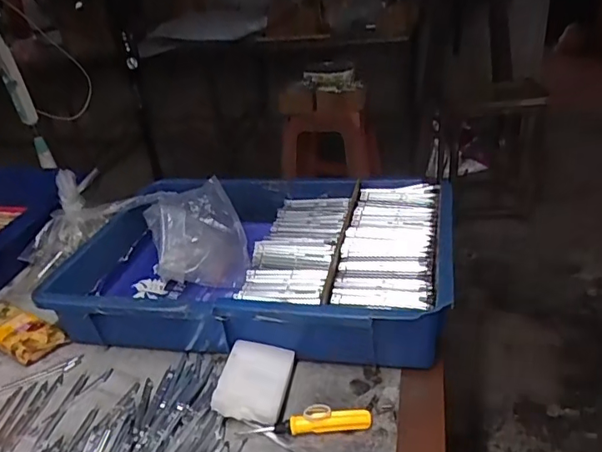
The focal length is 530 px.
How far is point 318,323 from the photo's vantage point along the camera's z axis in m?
0.478

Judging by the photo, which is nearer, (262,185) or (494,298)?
(262,185)

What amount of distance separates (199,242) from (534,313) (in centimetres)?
107.1

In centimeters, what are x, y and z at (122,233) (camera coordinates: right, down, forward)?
(-24.8, 1.0, 73.7)

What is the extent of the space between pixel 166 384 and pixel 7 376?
0.177m

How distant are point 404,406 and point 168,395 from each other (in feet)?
0.717

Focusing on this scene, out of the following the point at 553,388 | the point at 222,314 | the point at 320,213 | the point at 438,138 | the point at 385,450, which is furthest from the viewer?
the point at 438,138

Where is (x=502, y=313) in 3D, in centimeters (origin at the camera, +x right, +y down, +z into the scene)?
(51.1, 22.3, 135.0)

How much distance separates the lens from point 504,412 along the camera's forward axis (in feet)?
4.042

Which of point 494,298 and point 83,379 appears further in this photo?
point 494,298

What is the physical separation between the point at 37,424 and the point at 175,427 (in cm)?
14.1

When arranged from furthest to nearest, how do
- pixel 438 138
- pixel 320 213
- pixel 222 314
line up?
1. pixel 438 138
2. pixel 320 213
3. pixel 222 314

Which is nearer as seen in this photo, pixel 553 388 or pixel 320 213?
pixel 320 213

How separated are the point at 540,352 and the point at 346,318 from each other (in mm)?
1025

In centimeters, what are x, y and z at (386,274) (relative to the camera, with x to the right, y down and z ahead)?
(8.6, 4.9, 53.4)

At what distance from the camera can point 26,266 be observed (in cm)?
70.8

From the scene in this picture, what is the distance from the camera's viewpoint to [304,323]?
480 millimetres

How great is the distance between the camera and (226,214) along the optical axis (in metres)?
0.678

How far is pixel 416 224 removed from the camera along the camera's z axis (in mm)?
590

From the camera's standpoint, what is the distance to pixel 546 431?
3.732ft

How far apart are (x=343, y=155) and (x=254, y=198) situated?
3.713ft

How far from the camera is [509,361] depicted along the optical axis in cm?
128.8

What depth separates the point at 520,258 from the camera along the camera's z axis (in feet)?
5.481
